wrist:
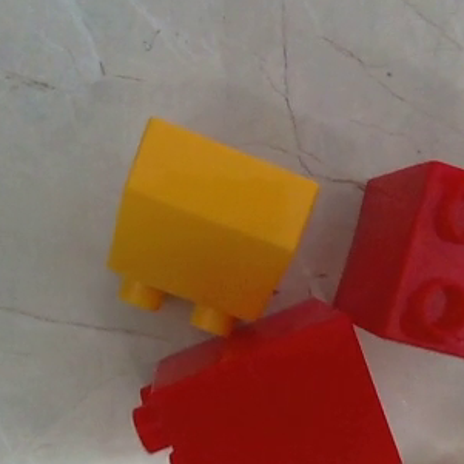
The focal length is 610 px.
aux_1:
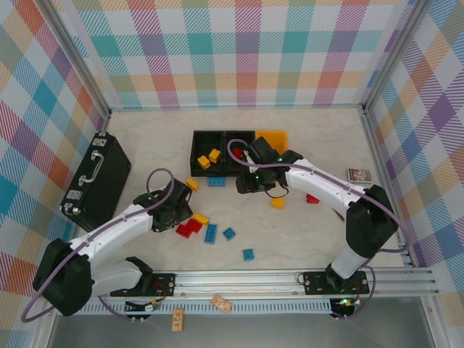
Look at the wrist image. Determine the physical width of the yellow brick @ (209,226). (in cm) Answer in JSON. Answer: {"value_cm": 3.2}
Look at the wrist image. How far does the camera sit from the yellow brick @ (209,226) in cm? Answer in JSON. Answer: {"value_cm": 10.7}
